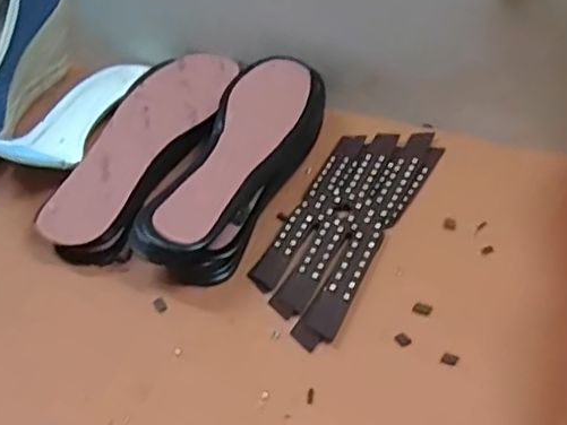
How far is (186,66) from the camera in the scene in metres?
0.60

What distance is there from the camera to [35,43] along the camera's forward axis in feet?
1.98

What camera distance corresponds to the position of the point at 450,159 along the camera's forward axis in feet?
1.79

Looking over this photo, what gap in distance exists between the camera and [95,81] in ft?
1.98

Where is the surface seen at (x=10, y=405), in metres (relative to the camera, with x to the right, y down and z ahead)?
(-0.162, 0.115, 0.400)

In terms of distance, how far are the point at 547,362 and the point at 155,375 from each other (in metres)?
0.24

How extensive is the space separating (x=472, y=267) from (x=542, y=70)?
178 millimetres

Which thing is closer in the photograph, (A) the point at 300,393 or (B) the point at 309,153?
(A) the point at 300,393

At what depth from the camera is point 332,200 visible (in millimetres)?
503

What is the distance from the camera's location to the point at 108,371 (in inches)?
16.39

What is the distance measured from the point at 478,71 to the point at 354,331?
25.3cm

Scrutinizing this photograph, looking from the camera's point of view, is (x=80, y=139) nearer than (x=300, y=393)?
No

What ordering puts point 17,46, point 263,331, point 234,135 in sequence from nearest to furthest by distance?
point 263,331 → point 234,135 → point 17,46

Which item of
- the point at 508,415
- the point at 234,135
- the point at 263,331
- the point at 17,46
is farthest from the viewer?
the point at 17,46

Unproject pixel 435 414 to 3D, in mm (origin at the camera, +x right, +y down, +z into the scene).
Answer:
(87, 116, 387)

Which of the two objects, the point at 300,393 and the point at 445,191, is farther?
the point at 445,191

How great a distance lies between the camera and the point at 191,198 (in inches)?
17.89

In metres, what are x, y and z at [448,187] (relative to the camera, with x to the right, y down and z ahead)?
(0.128, -0.020, 0.521)

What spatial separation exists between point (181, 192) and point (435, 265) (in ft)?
0.60

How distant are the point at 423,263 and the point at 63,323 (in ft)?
0.80

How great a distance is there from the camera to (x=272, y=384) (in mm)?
403

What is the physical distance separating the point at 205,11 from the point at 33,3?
189 millimetres

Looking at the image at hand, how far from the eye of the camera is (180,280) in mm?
462
